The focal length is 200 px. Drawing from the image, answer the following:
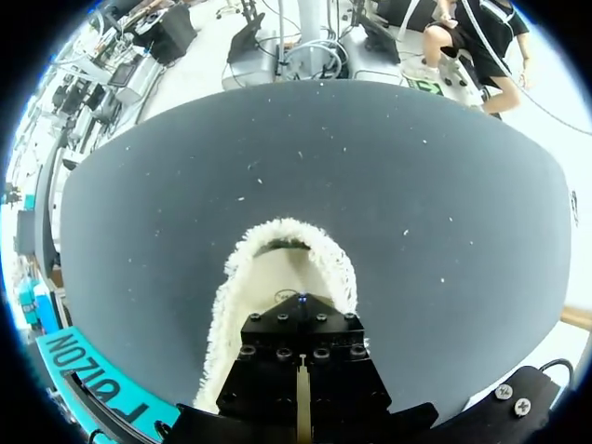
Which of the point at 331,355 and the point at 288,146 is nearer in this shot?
the point at 331,355

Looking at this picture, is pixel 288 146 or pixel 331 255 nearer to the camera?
pixel 331 255

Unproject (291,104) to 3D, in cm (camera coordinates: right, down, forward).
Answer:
(-0.4, -9.5, 14.0)

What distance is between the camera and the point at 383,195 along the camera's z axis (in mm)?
127

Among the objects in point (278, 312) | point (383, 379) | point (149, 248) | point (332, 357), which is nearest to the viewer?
point (332, 357)

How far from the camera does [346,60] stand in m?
0.638

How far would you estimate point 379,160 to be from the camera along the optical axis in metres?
0.129

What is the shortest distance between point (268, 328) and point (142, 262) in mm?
156

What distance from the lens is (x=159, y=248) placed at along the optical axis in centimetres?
14.4

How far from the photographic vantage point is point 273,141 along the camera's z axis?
0.455 feet

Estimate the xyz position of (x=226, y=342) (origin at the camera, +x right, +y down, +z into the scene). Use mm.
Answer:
(-31, 53, 72)

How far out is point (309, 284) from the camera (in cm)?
9.7

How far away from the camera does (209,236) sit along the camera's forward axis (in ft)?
0.454

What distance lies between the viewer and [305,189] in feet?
0.437

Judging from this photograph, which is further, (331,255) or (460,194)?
(460,194)

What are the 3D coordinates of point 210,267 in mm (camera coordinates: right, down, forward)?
(-65, 34, 137)

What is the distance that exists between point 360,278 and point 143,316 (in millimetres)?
215

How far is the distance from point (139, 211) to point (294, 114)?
0.564 feet

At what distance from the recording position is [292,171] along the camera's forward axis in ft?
0.443

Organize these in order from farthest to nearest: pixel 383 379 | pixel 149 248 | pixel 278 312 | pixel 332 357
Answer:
pixel 149 248 > pixel 383 379 > pixel 278 312 > pixel 332 357

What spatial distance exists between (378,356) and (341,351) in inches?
3.48

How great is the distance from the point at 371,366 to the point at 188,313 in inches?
5.81

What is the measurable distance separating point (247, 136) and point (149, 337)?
0.745 ft
